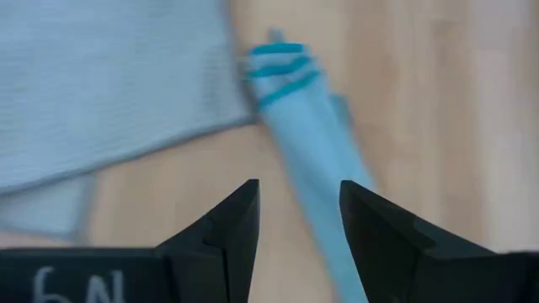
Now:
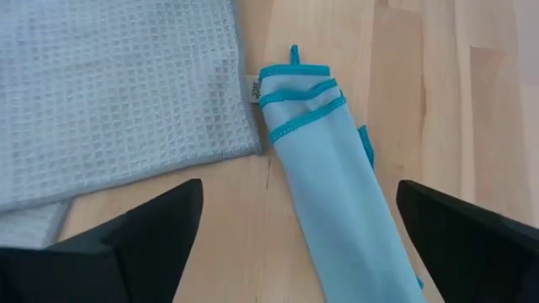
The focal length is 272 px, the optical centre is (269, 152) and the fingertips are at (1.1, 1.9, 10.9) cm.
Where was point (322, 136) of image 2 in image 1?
[302, 103]
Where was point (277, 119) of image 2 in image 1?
[264, 90]
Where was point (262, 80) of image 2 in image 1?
[250, 60]
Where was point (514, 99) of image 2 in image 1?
[468, 64]
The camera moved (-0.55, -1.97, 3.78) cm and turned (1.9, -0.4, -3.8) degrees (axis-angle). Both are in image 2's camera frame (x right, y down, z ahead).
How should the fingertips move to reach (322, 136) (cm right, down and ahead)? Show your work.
Same point in image 1: (302, 103)
Lens distortion: small
Without the rotation = (302, 103) rotated by (-1.9, 0.4, 3.8) degrees = (307, 115)
Disparity in y = 115 - 136 = -21 px
Pixels from centre = 115 - 152 = -37 px
Depth = (focal length * move down - pixels from centre * move ahead) / disparity = (272 * (-1.97) - (-37) * 3.78) / (-21) = (-535.84 - (-139.86)) / (-21) = -395.98 / (-21) = 18.9 cm
Right of the camera = (x - centre x) * depth / focal length = (322 - 269) * 18.9 / 272 = 3.7 cm
Down from the camera = (y - centre y) * depth / focal length = (136 - 152) * 18.9 / 272 = -1.1 cm
From the fingertips = (right, down, depth) - fingertips = (3.7, -1.1, 18.9) - (1.1, 1.9, 10.9) = (2.6, -3.0, 8.0) cm
If I closed now, would that point be between the fingertips? no
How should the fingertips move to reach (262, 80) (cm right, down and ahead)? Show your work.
Same point in image 1: (250, 60)
Lens distortion: small
Without the rotation = (250, 60) rotated by (-1.9, 0.4, 3.8) degrees = (258, 69)
Disparity in y = 69 - 80 = -11 px
Pixels from centre = 69 - 152 = -83 px
Depth = (focal length * move down - pixels from centre * move ahead) / disparity = (272 * (-1.97) - (-83) * 3.78) / (-11) = (-535.84 - (-313.74)) / (-11) = -222.1 / (-11) = 20.2 cm
Right of the camera = (x - centre x) * depth / focal length = (262 - 269) * 20.2 / 272 = -0.5 cm
Down from the camera = (y - centre y) * depth / focal length = (80 - 152) * 20.2 / 272 = -5.3 cm
From the fingertips = (right, down, depth) - fingertips = (-0.5, -5.3, 20.2) - (1.1, 1.9, 10.9) = (-1.6, -7.2, 9.3) cm
If I closed now, would that point be between the fingertips? no
